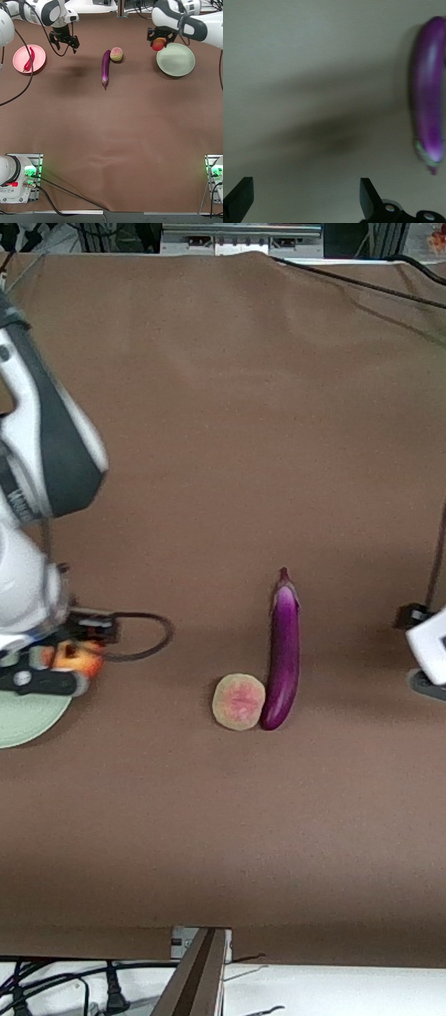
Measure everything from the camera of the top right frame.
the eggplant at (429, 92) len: 22 cm.
